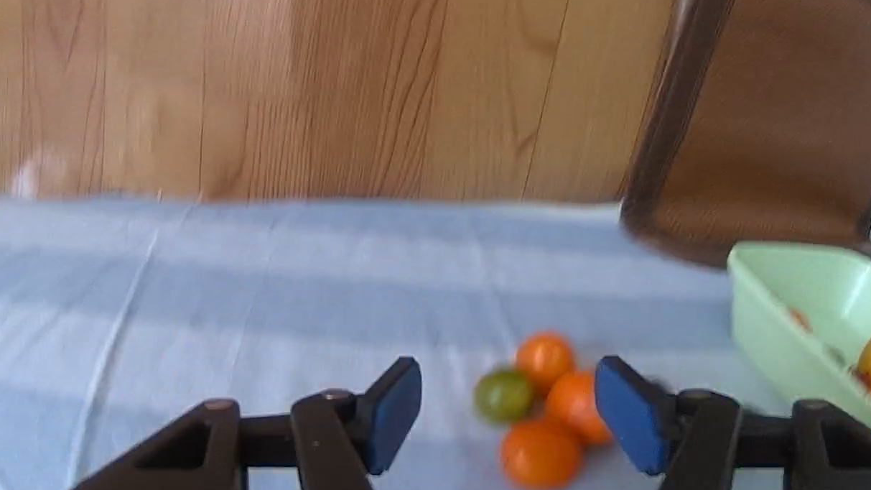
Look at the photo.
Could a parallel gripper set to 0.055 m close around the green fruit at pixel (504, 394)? yes
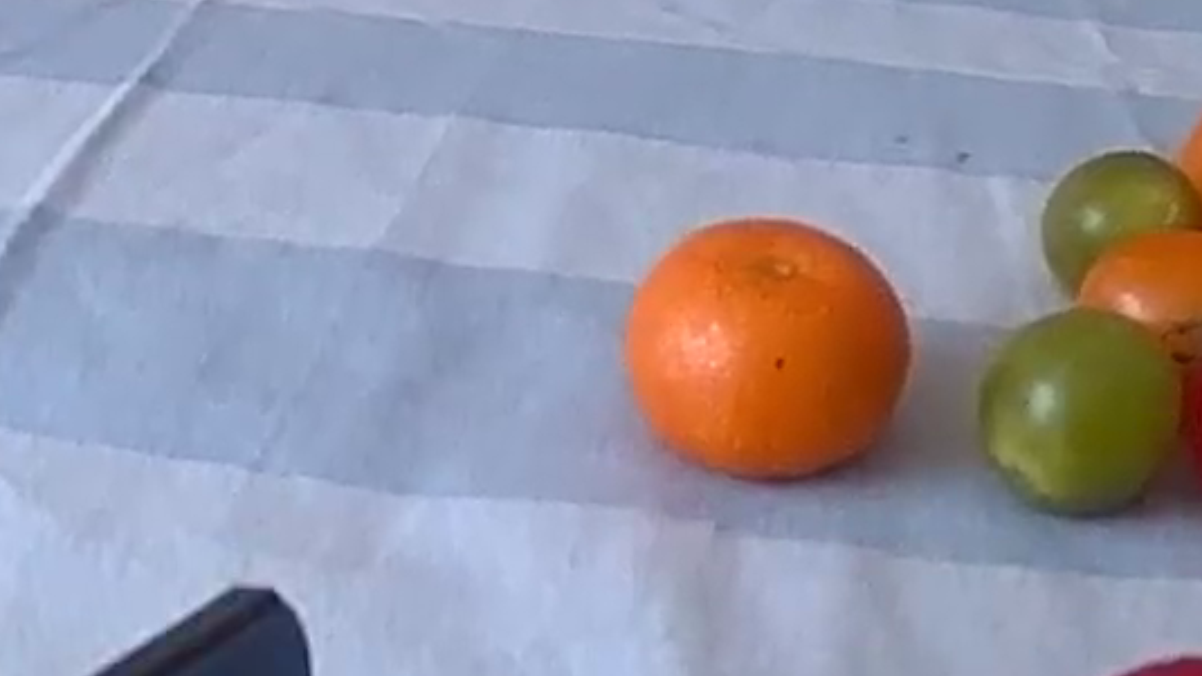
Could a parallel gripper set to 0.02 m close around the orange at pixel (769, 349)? no
